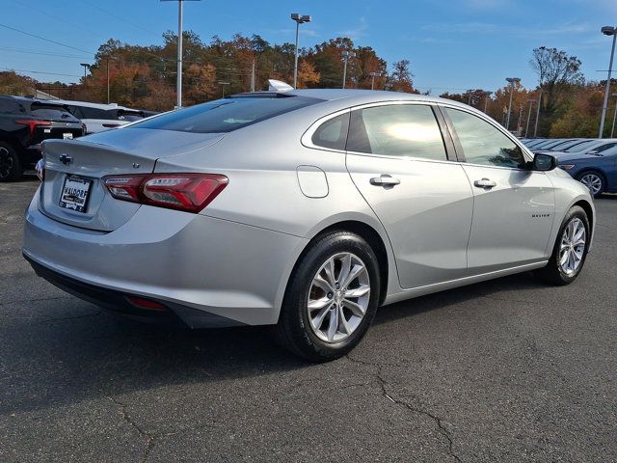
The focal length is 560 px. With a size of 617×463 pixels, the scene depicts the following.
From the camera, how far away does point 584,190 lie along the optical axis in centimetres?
524

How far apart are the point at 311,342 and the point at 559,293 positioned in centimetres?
284

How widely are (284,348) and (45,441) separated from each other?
131 centimetres

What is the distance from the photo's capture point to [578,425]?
2.63 m

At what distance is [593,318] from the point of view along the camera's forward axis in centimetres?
423

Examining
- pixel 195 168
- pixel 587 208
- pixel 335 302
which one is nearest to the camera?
pixel 195 168

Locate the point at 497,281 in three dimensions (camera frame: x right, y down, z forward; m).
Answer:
(1.77, 0.46, 5.21)

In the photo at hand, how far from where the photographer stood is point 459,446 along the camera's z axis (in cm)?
243

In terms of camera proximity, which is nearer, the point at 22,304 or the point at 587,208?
the point at 22,304

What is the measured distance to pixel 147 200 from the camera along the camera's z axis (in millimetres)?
2654

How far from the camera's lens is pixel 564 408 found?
2793 millimetres

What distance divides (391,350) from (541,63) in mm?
75999

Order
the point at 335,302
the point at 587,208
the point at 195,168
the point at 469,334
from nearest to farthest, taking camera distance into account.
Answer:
1. the point at 195,168
2. the point at 335,302
3. the point at 469,334
4. the point at 587,208

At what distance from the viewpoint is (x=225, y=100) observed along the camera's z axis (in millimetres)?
3994

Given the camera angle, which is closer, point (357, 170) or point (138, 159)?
point (138, 159)

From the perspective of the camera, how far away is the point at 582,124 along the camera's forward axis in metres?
58.7

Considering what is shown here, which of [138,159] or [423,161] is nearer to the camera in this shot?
[138,159]

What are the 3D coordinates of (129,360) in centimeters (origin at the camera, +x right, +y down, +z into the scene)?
(-100, 72, 313)

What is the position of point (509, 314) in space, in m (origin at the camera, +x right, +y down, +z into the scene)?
(1.52, 0.63, 4.23)

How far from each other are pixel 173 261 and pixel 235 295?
1.20 ft

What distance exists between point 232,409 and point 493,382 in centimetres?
143

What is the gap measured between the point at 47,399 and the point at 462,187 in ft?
9.23

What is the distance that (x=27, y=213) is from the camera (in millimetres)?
3342
